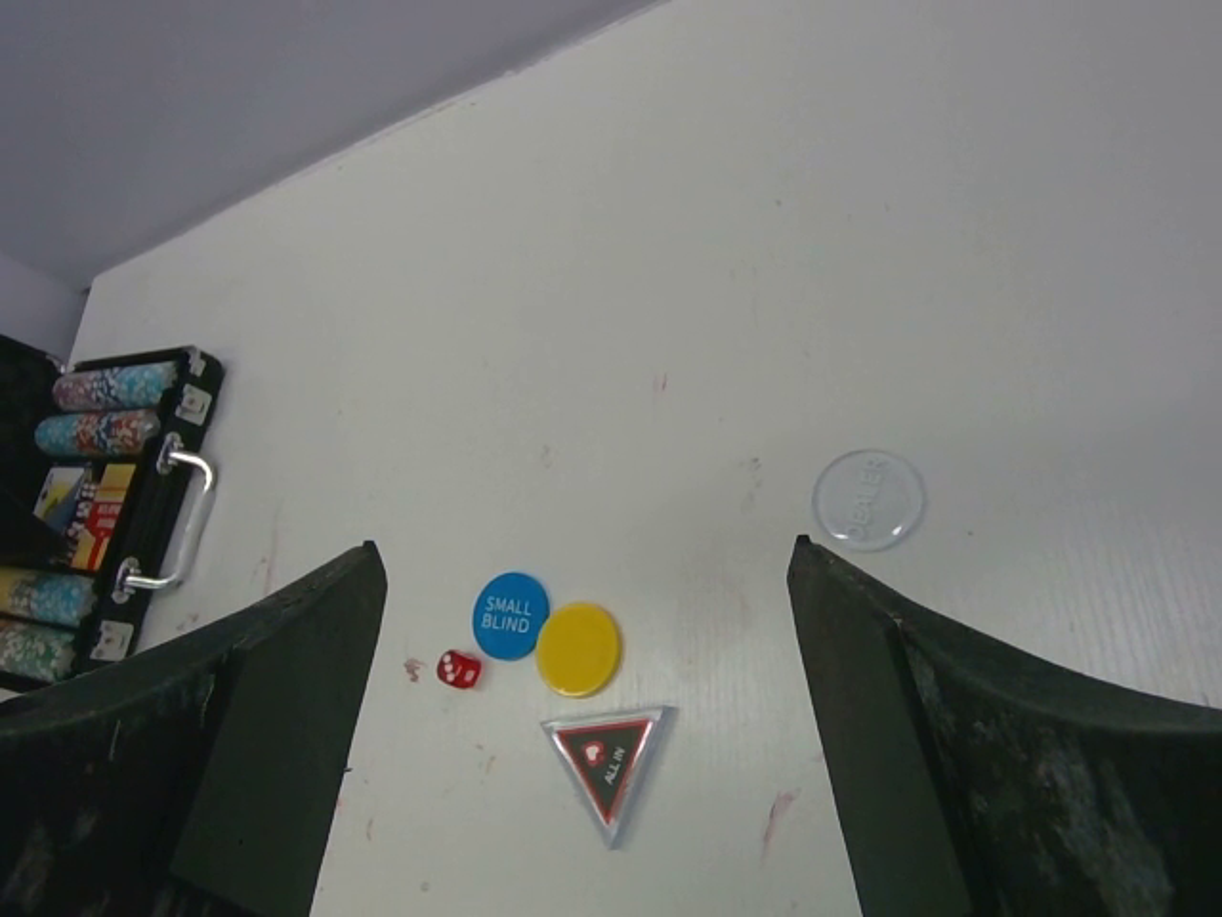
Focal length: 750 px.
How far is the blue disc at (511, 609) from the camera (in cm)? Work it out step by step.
True size ≈ 4.9 cm
Endpoints: (491, 656), (526, 576)
Size in pixels = √((526 - 491)² + (656 - 576)²) = 87 px
Depth = focal length · true size / size in pixels = 750 · 4.9 / 87 = 42.2 cm
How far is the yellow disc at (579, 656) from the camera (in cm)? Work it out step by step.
True size ≈ 4.9 cm
Endpoints: (579, 602), (579, 696)
Size in pixels = 696 - 602 = 94 px
Depth = focal length · true size / size in pixels = 750 · 4.9 / 94 = 39.1 cm
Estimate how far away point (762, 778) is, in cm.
33.9
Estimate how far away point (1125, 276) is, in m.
0.339
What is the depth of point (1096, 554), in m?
0.308
